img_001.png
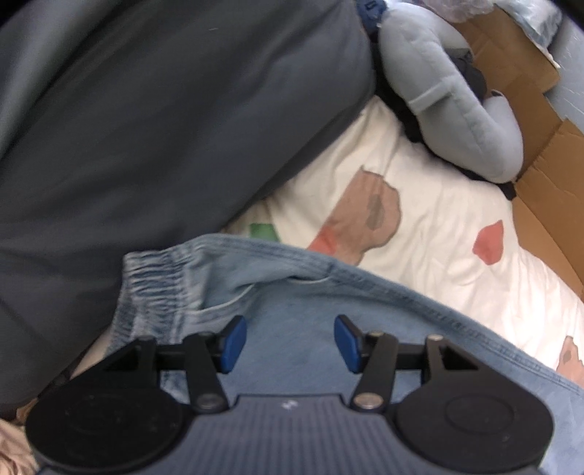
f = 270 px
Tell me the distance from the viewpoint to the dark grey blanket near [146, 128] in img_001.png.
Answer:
~16.0 centimeters
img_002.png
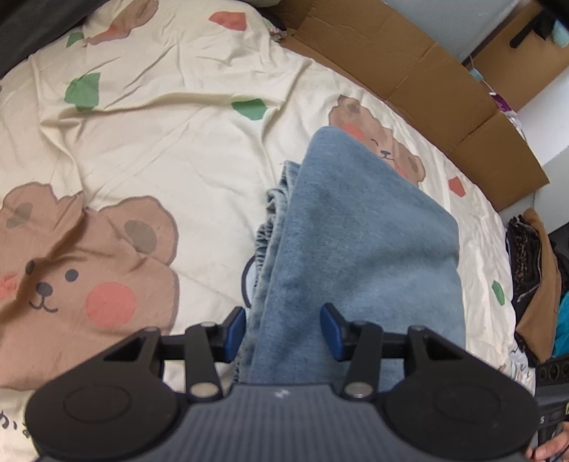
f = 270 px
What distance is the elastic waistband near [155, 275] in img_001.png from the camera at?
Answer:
~20.0 centimeters
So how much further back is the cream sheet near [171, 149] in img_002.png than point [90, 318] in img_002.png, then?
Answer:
~8.2 centimeters
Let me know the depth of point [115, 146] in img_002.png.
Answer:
~19.7 centimeters
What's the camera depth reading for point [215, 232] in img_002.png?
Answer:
~20.9 centimeters
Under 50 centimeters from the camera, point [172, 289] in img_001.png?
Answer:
Yes
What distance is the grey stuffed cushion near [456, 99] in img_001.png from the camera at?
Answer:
~20.7 centimeters
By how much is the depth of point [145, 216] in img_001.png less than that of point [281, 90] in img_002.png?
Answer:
10.9 centimeters
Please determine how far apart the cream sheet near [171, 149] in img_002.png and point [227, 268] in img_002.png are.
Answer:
~12.7 centimeters
